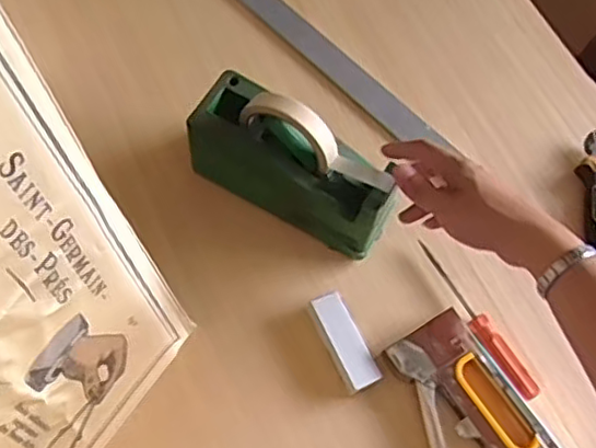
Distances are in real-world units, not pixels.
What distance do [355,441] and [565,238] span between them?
0.254 m

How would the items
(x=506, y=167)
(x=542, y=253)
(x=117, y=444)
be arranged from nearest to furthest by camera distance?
(x=542, y=253) → (x=117, y=444) → (x=506, y=167)

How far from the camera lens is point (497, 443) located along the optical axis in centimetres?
60.4

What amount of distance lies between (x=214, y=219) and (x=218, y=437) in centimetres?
21.1

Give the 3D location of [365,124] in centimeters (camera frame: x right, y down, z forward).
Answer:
(7.4, -10.9, 76.1)

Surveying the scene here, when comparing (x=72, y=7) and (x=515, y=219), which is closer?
(x=515, y=219)

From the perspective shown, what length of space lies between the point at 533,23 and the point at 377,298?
1.345ft

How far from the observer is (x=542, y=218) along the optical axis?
51.6 centimetres

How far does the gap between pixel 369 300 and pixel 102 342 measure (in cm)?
25.9

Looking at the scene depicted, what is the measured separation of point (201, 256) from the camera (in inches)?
26.82

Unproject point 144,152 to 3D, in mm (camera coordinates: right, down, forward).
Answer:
(-163, -76, 734)

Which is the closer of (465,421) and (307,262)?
(465,421)

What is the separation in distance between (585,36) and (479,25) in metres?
0.766

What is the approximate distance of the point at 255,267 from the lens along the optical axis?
0.679m

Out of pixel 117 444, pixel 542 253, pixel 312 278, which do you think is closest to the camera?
pixel 542 253

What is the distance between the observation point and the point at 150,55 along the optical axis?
0.780 meters

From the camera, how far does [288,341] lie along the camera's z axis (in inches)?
25.55

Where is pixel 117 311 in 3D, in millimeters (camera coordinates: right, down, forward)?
(-140, 68, 534)

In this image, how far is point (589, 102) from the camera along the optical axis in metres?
0.803

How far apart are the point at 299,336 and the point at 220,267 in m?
0.103

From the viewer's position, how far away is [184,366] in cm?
63.5

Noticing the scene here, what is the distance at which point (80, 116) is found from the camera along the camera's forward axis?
29.60 inches

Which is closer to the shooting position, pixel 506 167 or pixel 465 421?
pixel 465 421
